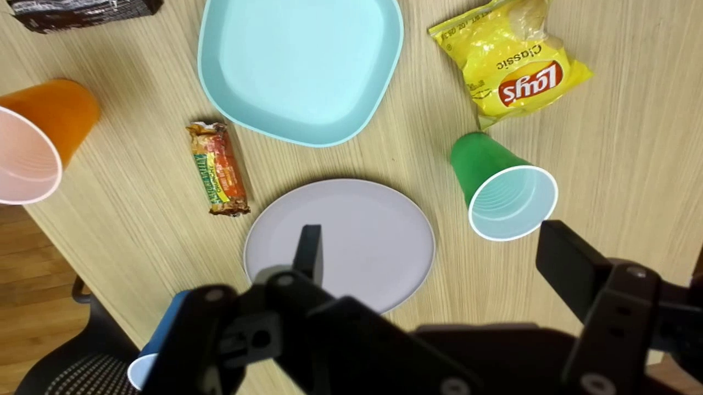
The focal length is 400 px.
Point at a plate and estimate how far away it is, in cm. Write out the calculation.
Position in the image: (377, 229)
Edges: (257, 218), (432, 261)
Span in pixels = √((432 - 257)² + (261 - 218)²) = 180 px
True span ≈ 25.6 cm
Depth = focal length × true span / span in pixels = 400 × 25.6 / 180 = 56.9 cm
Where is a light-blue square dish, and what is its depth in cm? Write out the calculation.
Position in the image: (299, 56)
Edges: (199, 73), (392, 73)
Span in pixels = 392 - 199 = 193 px
True span ≈ 19.3 cm
Depth = focal length × true span / span in pixels = 400 × 19.3 / 193 = 40.0 cm
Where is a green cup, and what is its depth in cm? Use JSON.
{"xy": [511, 191], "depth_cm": 46.5}
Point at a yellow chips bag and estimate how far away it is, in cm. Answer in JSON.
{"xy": [518, 67], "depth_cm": 40.3}
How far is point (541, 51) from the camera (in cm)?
39.0
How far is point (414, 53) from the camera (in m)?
0.430
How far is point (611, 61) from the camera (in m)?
0.456
